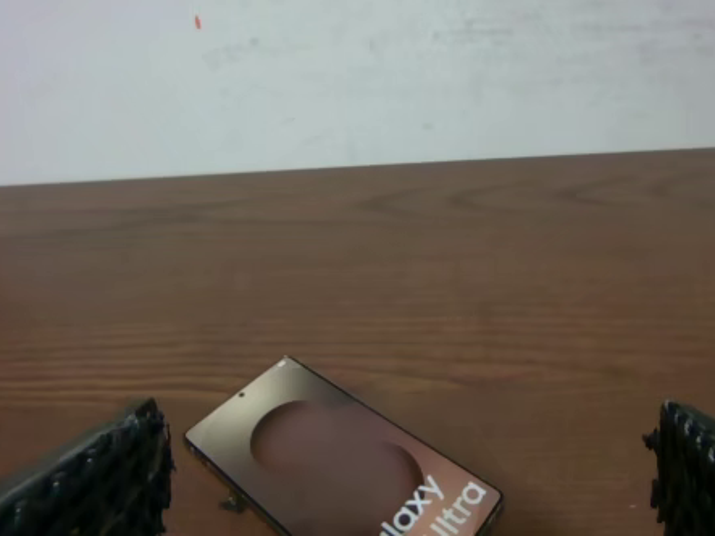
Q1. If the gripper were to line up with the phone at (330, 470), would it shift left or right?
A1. Left.

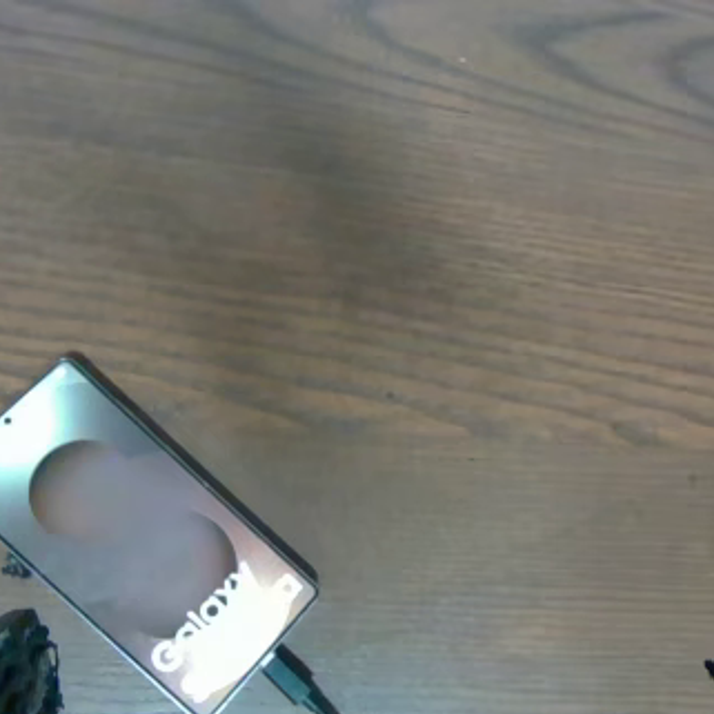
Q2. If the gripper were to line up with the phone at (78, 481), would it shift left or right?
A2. Left.

